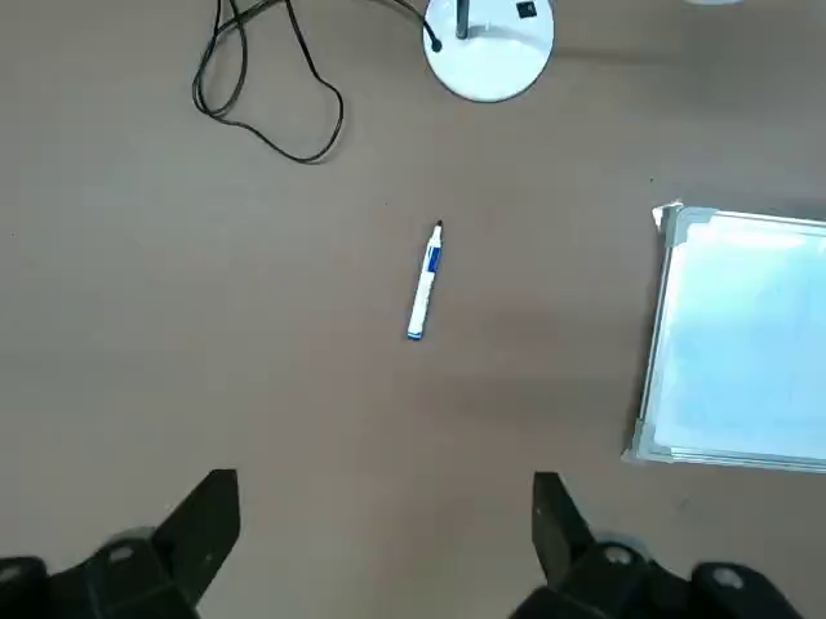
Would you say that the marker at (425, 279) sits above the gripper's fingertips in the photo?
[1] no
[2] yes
[2] yes
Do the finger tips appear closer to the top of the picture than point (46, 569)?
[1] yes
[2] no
[1] yes
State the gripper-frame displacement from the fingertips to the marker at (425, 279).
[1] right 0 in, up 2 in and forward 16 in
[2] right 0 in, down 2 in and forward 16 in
[1] right 0 in, up 2 in and forward 16 in
